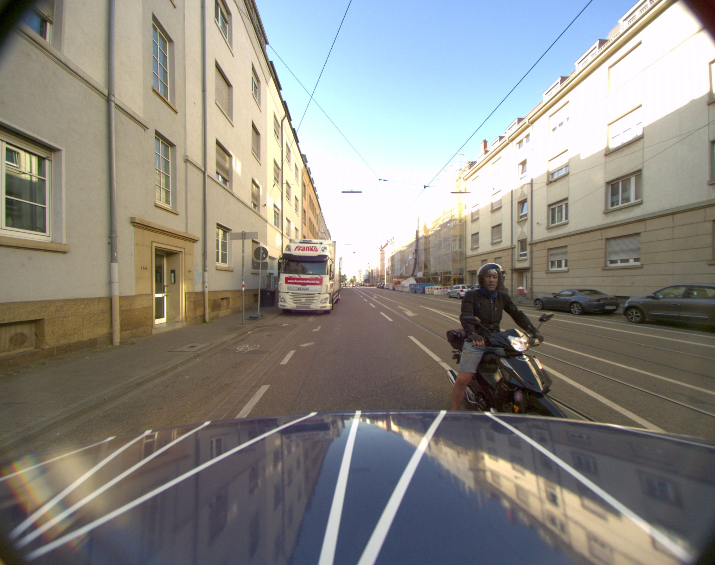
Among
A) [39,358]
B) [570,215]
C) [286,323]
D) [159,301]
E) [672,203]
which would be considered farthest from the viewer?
[570,215]

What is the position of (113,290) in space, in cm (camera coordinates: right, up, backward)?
(-539, -12, -552)

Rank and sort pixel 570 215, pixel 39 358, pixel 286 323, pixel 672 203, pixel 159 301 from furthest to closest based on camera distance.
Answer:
pixel 570 215
pixel 672 203
pixel 286 323
pixel 159 301
pixel 39 358

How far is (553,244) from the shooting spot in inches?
708

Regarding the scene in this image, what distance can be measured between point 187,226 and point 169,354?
4594mm

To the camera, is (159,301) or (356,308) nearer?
(159,301)

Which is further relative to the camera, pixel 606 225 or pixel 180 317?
pixel 606 225

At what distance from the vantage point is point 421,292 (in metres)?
36.2

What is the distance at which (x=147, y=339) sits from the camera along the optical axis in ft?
21.6

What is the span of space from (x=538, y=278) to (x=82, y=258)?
24.2m

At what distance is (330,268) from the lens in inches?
493

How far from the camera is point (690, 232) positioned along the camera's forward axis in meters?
10.8

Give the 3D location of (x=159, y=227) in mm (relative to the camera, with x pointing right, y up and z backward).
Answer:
(-5637, 1644, -7106)

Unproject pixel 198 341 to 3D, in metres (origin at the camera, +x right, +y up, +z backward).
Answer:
(-4.36, -1.51, -6.84)

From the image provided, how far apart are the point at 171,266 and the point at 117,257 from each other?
2.03 metres

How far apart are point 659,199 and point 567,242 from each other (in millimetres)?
5119

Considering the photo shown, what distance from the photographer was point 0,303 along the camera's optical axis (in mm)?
3820

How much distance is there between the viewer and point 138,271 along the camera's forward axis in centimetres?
628

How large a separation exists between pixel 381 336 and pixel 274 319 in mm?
5768

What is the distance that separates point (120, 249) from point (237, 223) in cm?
642

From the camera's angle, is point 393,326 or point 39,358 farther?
point 393,326

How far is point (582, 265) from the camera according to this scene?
51.9 ft

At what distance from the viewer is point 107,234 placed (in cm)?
540
